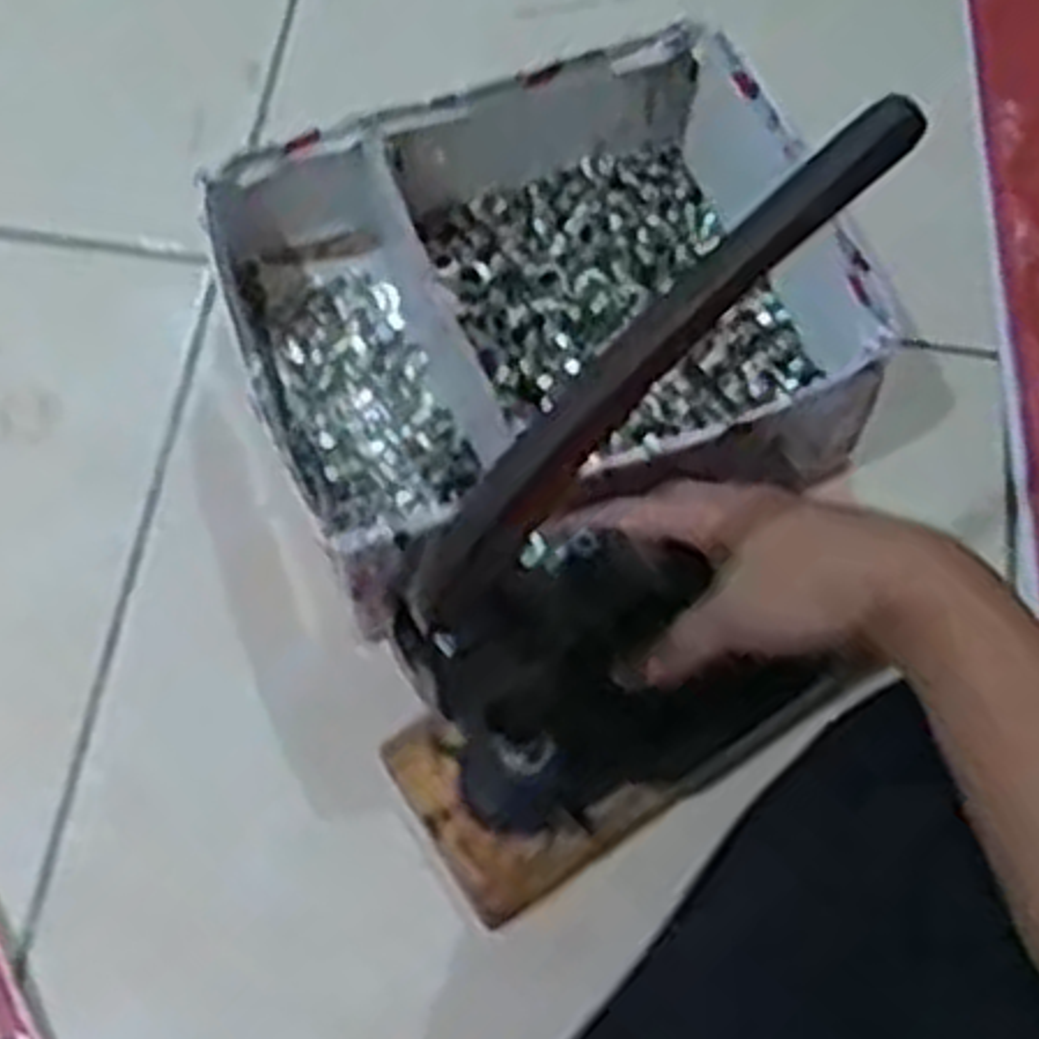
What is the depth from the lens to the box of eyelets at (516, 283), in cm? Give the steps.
Edge pixels: (264, 424), (847, 221)
Actual size across the view ~ 28.7 cm
Apparent size = sqrt((847 - 264)**2 + (424 - 221)**2) = 617 px
Focal length ~ 1600 px
Depth = focal length * actual size / apparent size = 1600 * 28.7 / 617 = 74.4 cm
